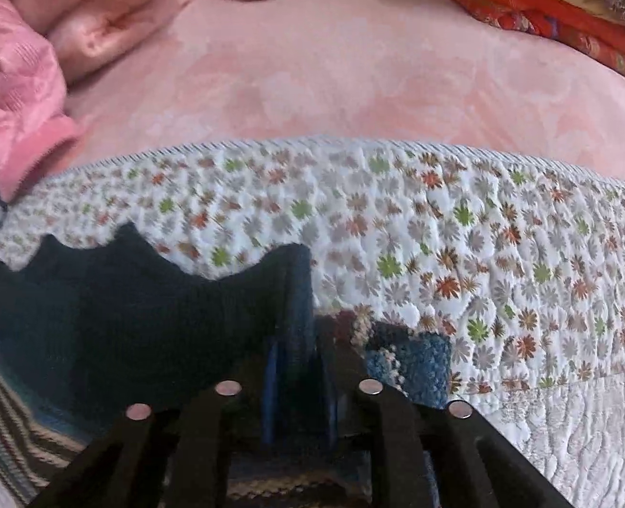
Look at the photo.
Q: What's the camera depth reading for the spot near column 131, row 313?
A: Its depth is about 0.147 meters.
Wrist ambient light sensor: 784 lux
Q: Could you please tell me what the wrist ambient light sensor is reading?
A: The wrist ambient light sensor is reading 784 lux.
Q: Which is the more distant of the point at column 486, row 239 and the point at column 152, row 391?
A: I'd go with the point at column 486, row 239.
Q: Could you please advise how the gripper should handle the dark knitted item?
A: Grip a thick fold of it gently and lift slowly, so the knit doesn't snag or stretch.
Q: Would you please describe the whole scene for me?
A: A black gripper reaches in from the bottom of the view, over a dark knitted item with striped and patterned parts. Beneath it is a white quilted cover printed with small flower or leaf shapes in green, brown, red and grey. Beyond that is a pink surface, with pink fabric at the left and a red patterned fabric at the top right.
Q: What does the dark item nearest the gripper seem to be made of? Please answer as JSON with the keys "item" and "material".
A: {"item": "dark item nearest the gripper", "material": "knitted fabric"}
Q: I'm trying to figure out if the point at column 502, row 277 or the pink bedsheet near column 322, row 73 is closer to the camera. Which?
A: The point at column 502, row 277 is in front.
